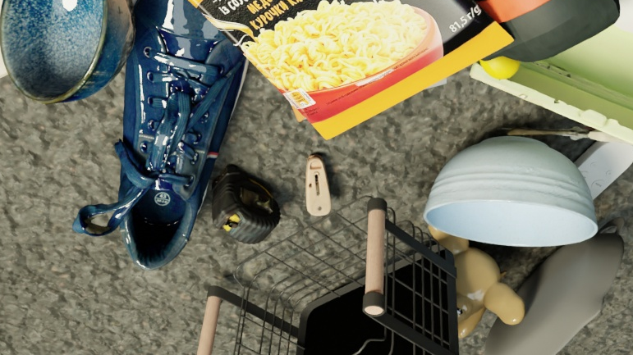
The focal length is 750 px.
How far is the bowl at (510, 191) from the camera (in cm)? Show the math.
Opposite edges: (423, 212), (595, 210)
Real size ≈ 15.5 cm
Size in pixels = √((595 - 423)² + (212 - 210)²) = 172 px
Distance = focal length × real size / size in pixels = 750 × 15.5 / 172 = 67.6 cm
